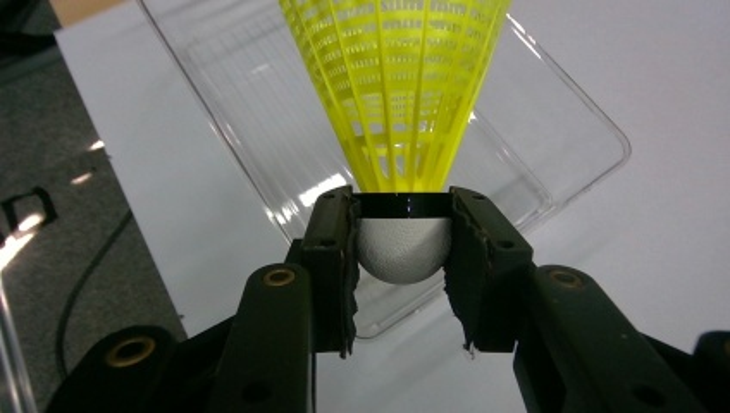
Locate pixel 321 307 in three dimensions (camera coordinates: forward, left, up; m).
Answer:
(0.078, 0.009, -0.021)

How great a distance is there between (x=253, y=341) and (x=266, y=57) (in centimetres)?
26.1

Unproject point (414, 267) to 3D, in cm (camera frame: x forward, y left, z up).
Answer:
(9.5, -1.3, -1.6)

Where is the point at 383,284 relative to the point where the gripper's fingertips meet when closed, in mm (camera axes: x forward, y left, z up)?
(114, -1, -41)

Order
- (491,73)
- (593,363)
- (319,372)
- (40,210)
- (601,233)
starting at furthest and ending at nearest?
(40,210), (491,73), (601,233), (319,372), (593,363)

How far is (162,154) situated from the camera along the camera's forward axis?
251 mm

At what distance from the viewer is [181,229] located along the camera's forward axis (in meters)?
0.24

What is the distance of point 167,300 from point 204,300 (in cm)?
66.3

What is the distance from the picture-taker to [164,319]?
77.6 centimetres

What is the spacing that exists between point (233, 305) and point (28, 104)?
1096 mm

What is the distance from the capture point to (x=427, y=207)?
96 millimetres

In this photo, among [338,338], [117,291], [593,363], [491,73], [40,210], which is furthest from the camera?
[40,210]

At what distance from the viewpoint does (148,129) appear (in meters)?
0.26

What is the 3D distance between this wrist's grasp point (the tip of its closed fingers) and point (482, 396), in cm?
14.9

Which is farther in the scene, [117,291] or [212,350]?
[117,291]

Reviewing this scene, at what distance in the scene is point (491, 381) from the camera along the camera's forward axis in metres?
0.21

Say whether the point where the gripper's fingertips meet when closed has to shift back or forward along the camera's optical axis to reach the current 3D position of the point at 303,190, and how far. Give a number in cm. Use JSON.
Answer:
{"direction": "forward", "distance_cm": 13.1}

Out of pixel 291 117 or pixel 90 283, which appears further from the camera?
pixel 90 283

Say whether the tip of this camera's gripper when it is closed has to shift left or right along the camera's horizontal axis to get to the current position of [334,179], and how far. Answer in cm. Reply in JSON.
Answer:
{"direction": "left", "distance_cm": 2.9}

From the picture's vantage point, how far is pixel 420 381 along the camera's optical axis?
21.0 cm

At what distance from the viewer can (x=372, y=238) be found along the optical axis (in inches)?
3.80

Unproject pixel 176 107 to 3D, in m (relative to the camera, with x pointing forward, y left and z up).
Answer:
(0.262, 0.132, 0.070)

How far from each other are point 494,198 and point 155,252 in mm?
218

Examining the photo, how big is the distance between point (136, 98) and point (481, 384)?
0.965 feet

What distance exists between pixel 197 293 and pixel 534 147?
23.8 centimetres

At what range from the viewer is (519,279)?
7.6 cm

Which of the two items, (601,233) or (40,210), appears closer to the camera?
(601,233)
